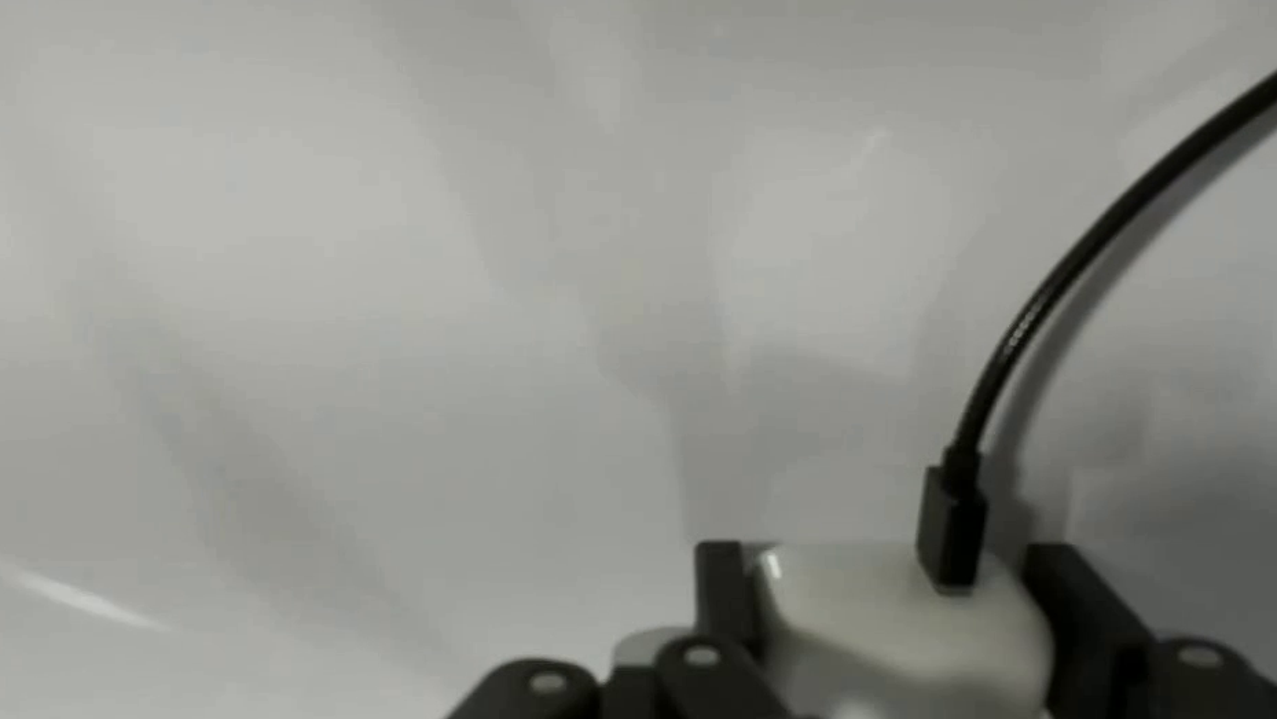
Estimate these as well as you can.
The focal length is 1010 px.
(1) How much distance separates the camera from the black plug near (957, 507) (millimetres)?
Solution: Maybe 147 millimetres.
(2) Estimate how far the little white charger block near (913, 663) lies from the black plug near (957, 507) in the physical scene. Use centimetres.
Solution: 2.4 centimetres or so.
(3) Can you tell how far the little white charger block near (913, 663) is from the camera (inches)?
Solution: Depth: 5.5 inches.
